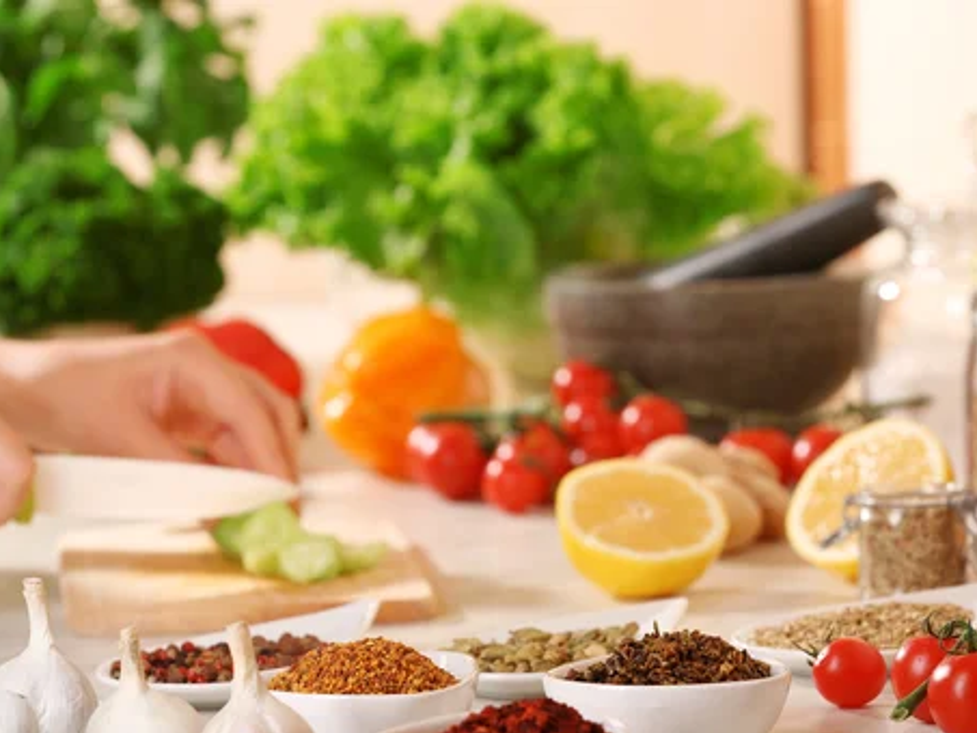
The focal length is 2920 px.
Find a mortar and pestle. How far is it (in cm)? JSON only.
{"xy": [732, 311], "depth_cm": 157.8}
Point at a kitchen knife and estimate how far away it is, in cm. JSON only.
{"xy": [147, 490], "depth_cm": 121.9}
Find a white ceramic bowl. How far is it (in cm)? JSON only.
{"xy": [303, 626], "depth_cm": 111.8}
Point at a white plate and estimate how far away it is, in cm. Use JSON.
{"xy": [941, 596], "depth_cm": 112.3}
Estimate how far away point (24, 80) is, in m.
1.986
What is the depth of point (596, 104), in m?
1.777
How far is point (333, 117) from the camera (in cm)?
181.8
